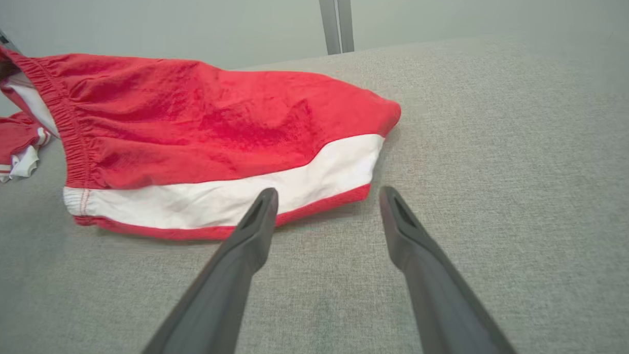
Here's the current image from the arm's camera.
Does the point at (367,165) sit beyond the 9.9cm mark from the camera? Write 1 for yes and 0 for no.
1
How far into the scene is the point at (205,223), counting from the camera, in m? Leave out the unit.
0.202
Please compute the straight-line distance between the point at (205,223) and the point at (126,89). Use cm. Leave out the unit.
14.9
